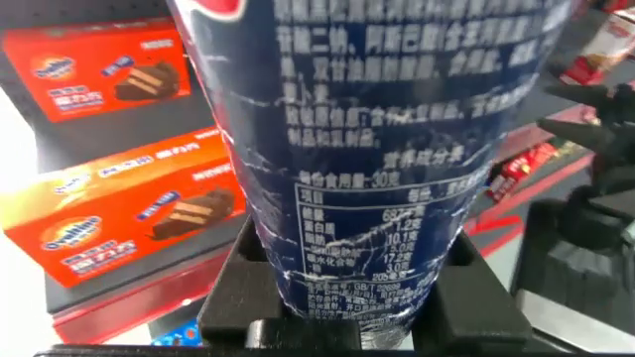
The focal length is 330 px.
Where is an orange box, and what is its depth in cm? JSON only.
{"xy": [95, 68], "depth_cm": 37.5}
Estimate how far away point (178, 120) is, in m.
0.425
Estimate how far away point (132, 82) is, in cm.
40.6
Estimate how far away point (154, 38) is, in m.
0.382
